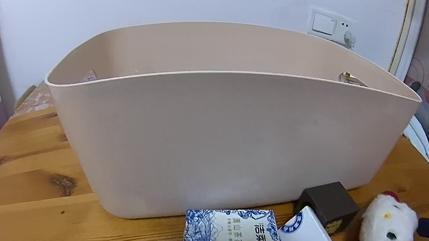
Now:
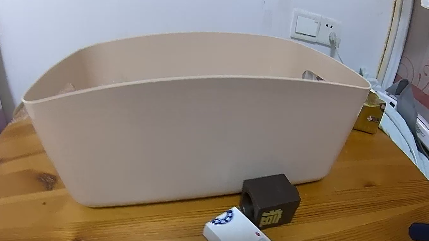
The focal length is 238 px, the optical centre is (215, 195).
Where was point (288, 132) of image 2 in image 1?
[355, 140]
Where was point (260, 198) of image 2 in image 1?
[323, 207]
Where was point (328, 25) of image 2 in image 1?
[344, 24]
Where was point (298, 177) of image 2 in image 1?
[346, 184]
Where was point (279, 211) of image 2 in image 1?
[340, 221]
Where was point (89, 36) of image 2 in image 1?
[99, 24]
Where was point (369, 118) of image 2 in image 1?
hidden
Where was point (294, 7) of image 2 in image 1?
[312, 4]
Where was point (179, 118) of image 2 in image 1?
[263, 120]
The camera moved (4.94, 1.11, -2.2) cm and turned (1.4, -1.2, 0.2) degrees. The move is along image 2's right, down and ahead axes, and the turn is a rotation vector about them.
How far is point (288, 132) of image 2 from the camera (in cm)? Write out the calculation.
Same point in image 1: (355, 140)
Lens distortion: too large to triangulate
Depth by eye ≈ 16.9 cm
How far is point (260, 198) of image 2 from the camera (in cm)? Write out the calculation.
Same point in image 1: (323, 207)
Lens distortion: too large to triangulate
Depth by eye ≈ 18.3 cm
